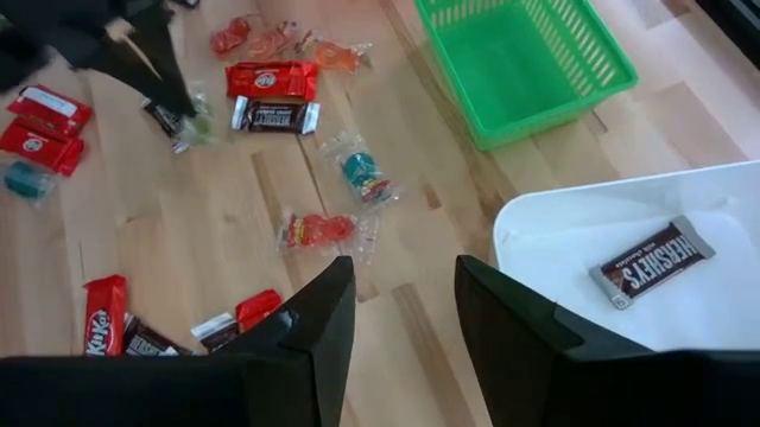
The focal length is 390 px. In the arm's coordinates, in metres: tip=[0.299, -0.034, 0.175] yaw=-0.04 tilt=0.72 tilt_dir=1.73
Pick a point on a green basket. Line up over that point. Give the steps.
Green basket: pixel (534, 61)
Spot straight below the gripper: (437, 321)
Error right in the image: about 0.093 m
Error up in the image: about 0.210 m
Image right, in the arm's axes = (cos(yaw), sin(yaw)) = (cos(-0.04), sin(-0.04)) = (0.999, -0.040)
Image up, in the arm's axes = (-sin(yaw), cos(yaw)) = (0.040, 0.999)
Move = error right * image right + error up * image up = 0.093 * (0.999, -0.040) + 0.210 * (0.040, 0.999) = (0.101, 0.206) m
Goal = tip + move = (0.299, -0.034) + (0.101, 0.206) = (0.400, 0.172) m
Length of the move = sqrt(0.101^2 + 0.206^2) = 0.229 m
Lined up already (within 0.02 m)? 0.229 >= 0.02, so no
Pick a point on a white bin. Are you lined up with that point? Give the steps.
White bin: pixel (565, 229)
Spot straight below the gripper: (437, 321)
Error right in the image: about 0.096 m
Error up in the image: about 0.062 m
Image right, in the arm's axes = (cos(yaw), sin(yaw)) = (cos(-0.04), sin(-0.04)) = (0.999, -0.040)
Image up, in the arm's axes = (-sin(yaw), cos(yaw)) = (0.040, 0.999)
Move = error right * image right + error up * image up = 0.096 * (0.999, -0.040) + 0.062 * (0.040, 0.999) = (0.098, 0.058) m
Goal = tip + move = (0.299, -0.034) + (0.098, 0.058) = (0.397, 0.024) m
Length of the move = sqrt(0.098^2 + 0.058^2) = 0.114 m
Lined up (within 0.02 m)? 0.114 >= 0.02, so no
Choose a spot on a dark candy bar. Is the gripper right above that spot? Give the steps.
Dark candy bar: pixel (673, 249)
Spot straight below the gripper: (437, 321)
Error right in the image: about 0.162 m
Error up in the image: about 0.045 m
Image right, in the arm's axes = (cos(yaw), sin(yaw)) = (cos(-0.04), sin(-0.04)) = (0.999, -0.040)
Image up, in the arm's axes = (-sin(yaw), cos(yaw)) = (0.040, 0.999)
Move = error right * image right + error up * image up = 0.162 * (0.999, -0.040) + 0.045 * (0.040, 0.999) = (0.164, 0.038) m
Goal = tip + move = (0.299, -0.034) + (0.164, 0.038) = (0.463, 0.004) m
Length of the move = sqrt(0.164^2 + 0.038^2) = 0.168 m
Lined up (within 0.02 m)? 0.168 >= 0.02, so no
